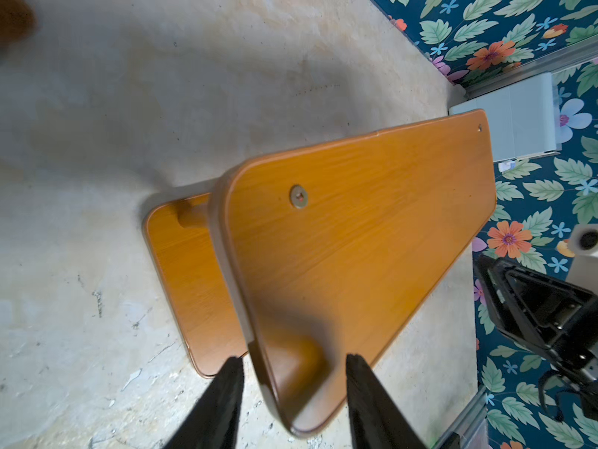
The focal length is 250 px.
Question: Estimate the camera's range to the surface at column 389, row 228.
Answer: About 5.0 inches.

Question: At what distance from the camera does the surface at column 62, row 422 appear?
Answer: About 6.0 inches.

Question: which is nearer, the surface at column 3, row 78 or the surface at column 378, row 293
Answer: The surface at column 378, row 293.

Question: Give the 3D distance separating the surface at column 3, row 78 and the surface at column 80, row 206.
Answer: About 3.0 inches.

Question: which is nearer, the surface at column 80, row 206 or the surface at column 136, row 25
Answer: The surface at column 80, row 206.

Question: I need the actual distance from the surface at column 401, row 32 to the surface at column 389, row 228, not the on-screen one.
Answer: About 21.3 inches.

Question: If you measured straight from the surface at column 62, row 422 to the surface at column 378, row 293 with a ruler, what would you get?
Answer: About 8.0 inches.

